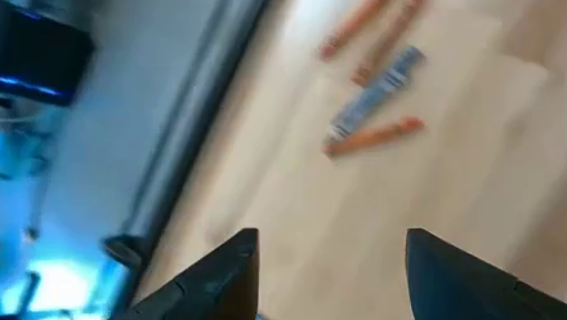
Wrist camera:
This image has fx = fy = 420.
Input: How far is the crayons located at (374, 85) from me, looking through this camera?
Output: I'd say 0.35 m.
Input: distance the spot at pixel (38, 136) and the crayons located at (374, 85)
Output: About 3.35 m apart.
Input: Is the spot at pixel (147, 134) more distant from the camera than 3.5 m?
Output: nope
